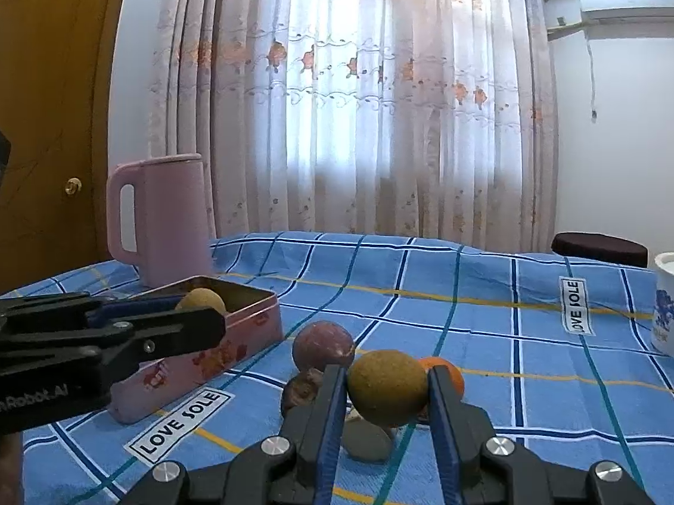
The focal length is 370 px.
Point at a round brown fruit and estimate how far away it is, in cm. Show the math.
Pixel: (324, 343)
Endpoints: (292, 346), (355, 346)
Size in the image = 355 - 292 = 63 px
True size ≈ 5.0 cm
Depth = focal length * true size / size in the image = 370 * 5.0 / 63 = 29.4 cm
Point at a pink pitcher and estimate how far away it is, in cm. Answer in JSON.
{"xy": [171, 233], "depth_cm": 51.8}
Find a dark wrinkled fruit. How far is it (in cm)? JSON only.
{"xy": [301, 391], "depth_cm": 24.0}
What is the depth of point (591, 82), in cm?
198.8
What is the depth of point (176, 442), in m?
0.20
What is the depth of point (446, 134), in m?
1.66
